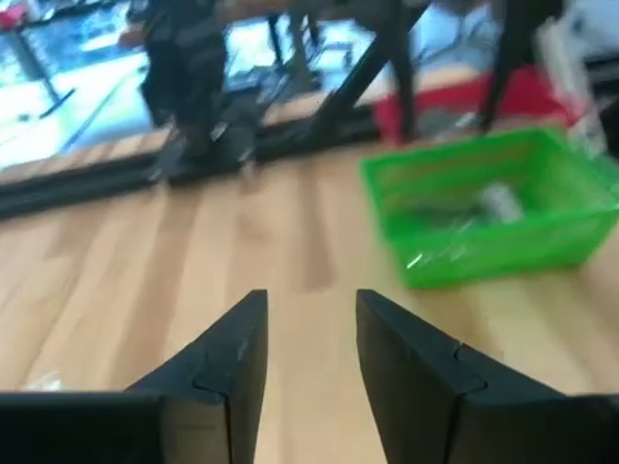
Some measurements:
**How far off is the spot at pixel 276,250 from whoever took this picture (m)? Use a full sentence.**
Measured from the camera, the spot at pixel 276,250 is 0.370 metres away.

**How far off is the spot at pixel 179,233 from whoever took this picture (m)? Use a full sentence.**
Measured from the camera, the spot at pixel 179,233 is 0.418 metres away.

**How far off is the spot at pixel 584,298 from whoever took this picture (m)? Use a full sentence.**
Measured from the camera, the spot at pixel 584,298 is 0.276 metres away.

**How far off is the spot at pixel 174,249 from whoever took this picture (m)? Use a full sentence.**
Measured from the camera, the spot at pixel 174,249 is 0.400 metres away.

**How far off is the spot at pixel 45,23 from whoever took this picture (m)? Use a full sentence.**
Measured from the camera, the spot at pixel 45,23 is 3.726 metres away.

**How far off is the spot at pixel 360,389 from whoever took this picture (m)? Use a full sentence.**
Measured from the camera, the spot at pixel 360,389 is 0.252 metres away.

